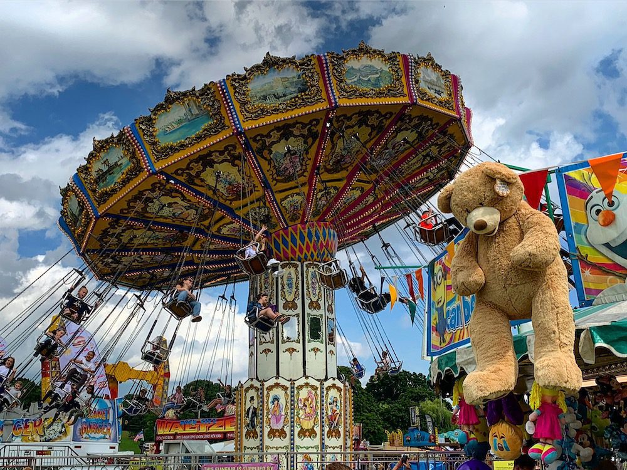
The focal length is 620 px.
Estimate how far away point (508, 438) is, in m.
5.191
